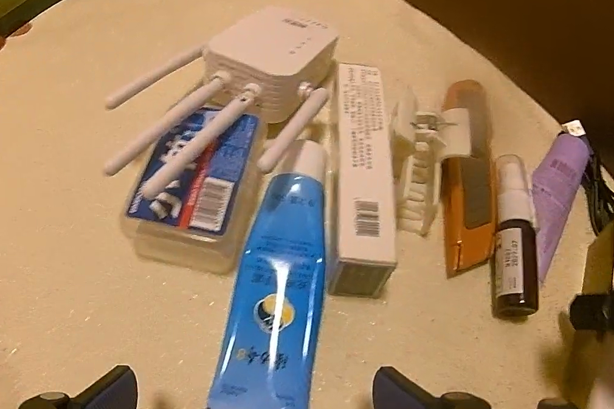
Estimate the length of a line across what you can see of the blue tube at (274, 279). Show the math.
Real size ≈ 4.2 cm
Edge pixels: (237, 275), (324, 286)
Size in the image = sqrt((324 - 237)^2 + (286 - 275)^2) = 88 px
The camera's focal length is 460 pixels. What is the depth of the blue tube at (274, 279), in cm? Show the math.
Depth = focal length * real size / size in the image = 460 * 4.2 / 88 = 22.0 cm
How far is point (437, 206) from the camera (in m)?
0.230
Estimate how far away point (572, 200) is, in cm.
23.5
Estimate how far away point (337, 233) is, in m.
0.200
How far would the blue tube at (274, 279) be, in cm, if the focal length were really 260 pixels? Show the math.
Depth = focal length * real size / size in the image = 260 * 4.2 / 88 = 12.4 cm
